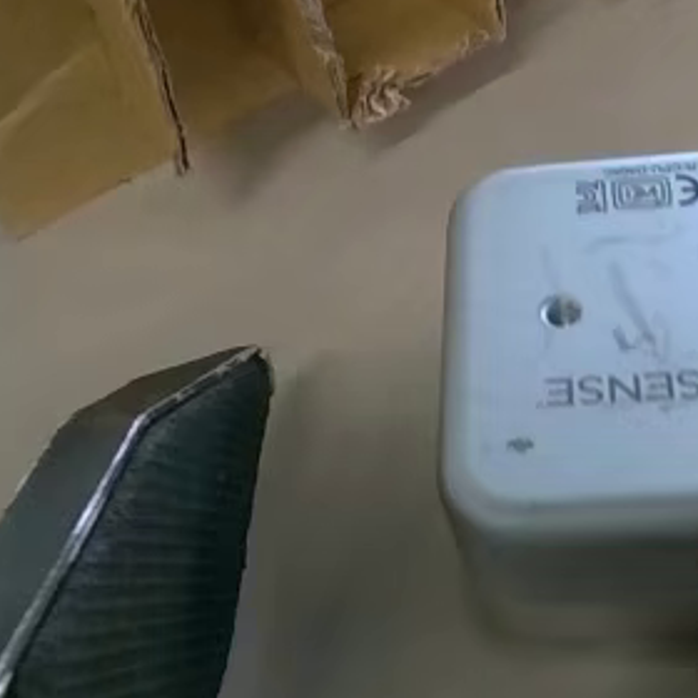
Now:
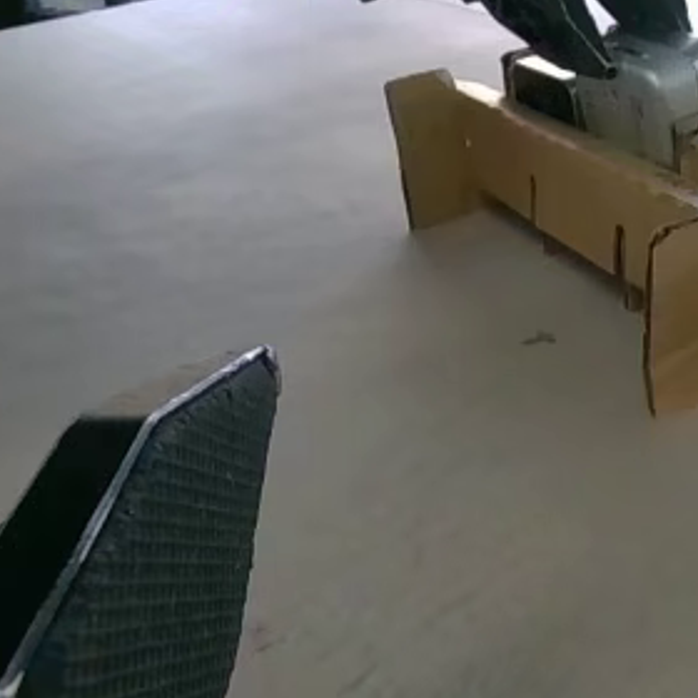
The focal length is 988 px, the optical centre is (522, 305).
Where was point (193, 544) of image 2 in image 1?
on the gripper
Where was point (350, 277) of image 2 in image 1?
out of view
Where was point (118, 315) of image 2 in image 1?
out of view
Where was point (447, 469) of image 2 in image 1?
out of view
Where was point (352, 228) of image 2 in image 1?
out of view
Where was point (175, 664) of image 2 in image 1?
on the gripper
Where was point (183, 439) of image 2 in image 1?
on the gripper
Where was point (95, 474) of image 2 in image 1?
on the gripper
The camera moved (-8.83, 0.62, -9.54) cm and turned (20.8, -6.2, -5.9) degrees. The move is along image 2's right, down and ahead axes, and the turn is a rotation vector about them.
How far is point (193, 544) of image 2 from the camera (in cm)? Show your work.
Same point in image 1: it moves with the camera, so can't triangulate
Estimated depth ~ 7.8 cm
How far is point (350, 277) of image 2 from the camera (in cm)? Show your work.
Same point in image 1: out of view, so can't triangulate
Estimated depth ~ 31.3 cm
